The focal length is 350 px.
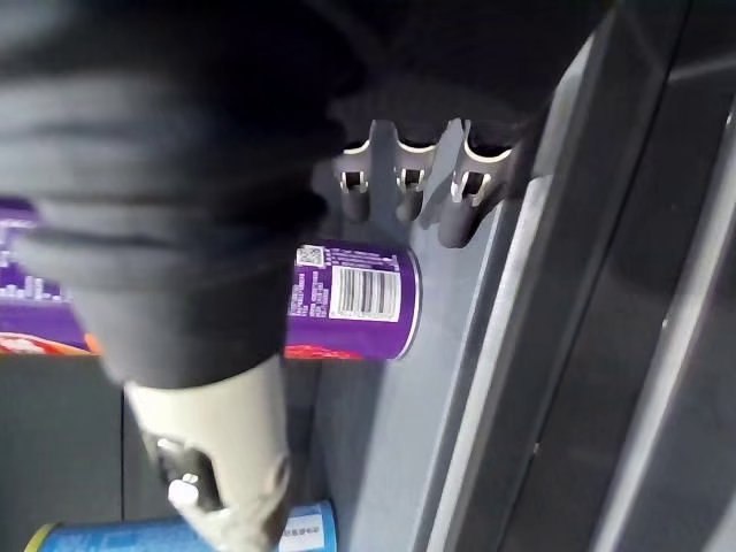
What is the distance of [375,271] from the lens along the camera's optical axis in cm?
16.1

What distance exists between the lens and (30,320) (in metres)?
0.117

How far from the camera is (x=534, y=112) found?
0.229 ft

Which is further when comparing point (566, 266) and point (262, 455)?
point (566, 266)

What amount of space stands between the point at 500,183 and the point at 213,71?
9.1 centimetres

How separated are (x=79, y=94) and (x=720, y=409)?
14.5 cm

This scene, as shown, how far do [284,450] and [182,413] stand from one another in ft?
0.082

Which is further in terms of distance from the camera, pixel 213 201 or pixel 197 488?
pixel 197 488

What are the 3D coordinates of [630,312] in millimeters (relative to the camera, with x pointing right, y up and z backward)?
(92, -8, -117)

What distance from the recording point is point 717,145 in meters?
0.094

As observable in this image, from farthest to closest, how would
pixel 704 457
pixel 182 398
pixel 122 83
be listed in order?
1. pixel 704 457
2. pixel 182 398
3. pixel 122 83

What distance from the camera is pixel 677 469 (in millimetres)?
97

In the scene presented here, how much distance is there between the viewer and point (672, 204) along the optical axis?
4.14 inches

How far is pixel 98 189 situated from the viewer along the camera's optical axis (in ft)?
0.141

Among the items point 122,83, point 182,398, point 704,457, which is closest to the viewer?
point 122,83

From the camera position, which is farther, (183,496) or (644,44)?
(644,44)

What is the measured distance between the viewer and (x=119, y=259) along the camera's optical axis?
4.8 cm

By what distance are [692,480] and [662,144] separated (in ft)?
0.315

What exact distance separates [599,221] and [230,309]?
0.114 m

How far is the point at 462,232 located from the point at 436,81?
7.2 centimetres

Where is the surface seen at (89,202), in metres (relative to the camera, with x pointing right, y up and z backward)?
(-0.035, 0.011, -0.045)

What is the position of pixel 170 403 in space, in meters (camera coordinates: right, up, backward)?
(-0.034, -0.020, -0.063)

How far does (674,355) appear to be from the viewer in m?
0.100
